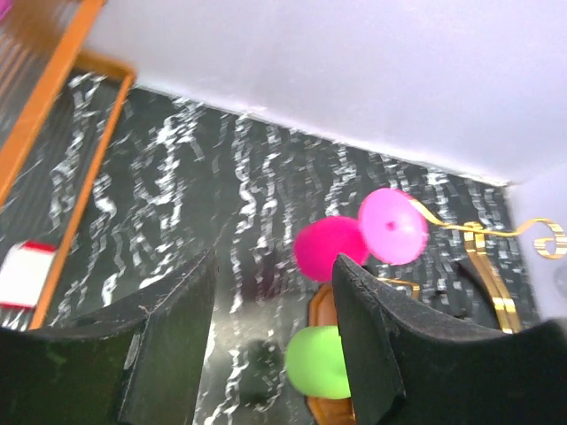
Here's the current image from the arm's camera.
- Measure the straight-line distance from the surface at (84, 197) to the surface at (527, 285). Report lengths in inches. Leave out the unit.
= 37
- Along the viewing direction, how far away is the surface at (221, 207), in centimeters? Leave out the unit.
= 57
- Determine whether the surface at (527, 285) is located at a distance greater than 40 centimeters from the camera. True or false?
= True
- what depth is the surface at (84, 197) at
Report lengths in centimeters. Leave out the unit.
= 47
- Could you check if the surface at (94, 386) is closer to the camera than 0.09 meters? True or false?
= True
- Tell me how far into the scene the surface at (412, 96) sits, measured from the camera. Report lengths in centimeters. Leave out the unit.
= 66
